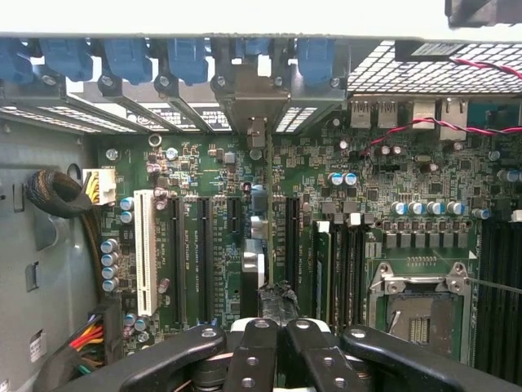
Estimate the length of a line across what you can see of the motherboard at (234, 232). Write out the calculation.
Actual size: about 27.3 cm
Edges: (102, 228), (479, 240)
Size in pixels = sqrt((479 - 102)^2 + (240 - 228)^2) = 377 px
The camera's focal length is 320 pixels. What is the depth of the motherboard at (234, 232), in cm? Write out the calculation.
Depth = focal length * actual size / size in pixels = 320 * 27.3 / 377 = 23.2 cm
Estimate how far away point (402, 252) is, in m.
0.233
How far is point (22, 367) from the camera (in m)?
0.162
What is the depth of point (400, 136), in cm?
22.2
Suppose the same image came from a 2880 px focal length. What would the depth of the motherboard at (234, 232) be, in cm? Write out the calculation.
Depth = focal length * actual size / size in pixels = 2880 * 27.3 / 377 = 208.6 cm
